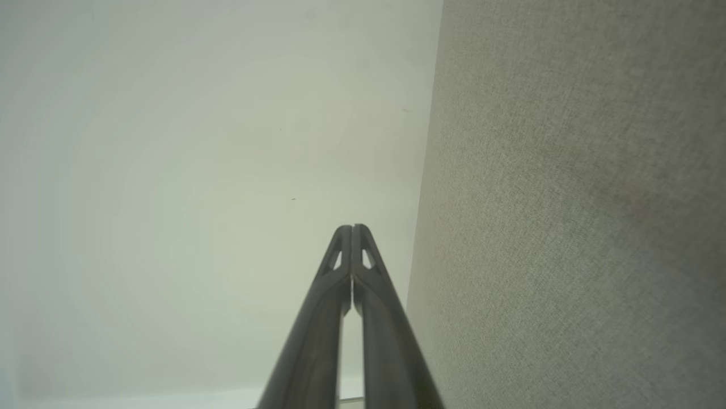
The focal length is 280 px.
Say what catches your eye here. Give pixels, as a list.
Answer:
- wall [198,171]

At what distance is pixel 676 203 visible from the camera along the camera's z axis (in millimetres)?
106
